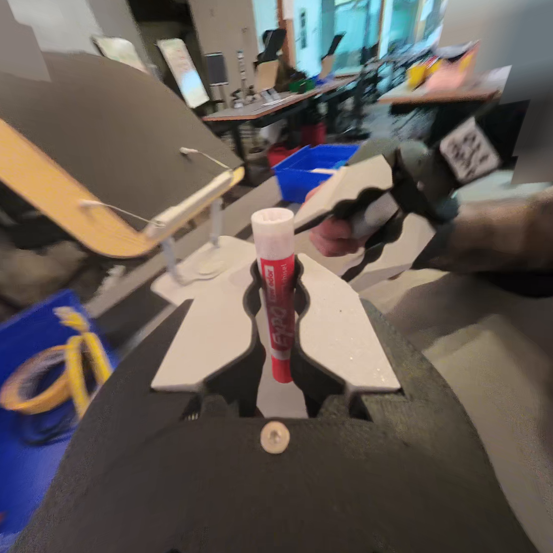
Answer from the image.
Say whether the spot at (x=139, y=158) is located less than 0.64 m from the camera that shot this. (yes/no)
Yes
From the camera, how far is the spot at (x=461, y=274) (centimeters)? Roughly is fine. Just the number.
41
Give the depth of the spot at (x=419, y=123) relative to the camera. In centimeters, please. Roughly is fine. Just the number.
298
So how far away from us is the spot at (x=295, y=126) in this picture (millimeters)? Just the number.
2919
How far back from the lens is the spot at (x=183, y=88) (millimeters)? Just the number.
1415
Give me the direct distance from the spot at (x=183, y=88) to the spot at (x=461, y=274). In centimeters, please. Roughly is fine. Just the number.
176
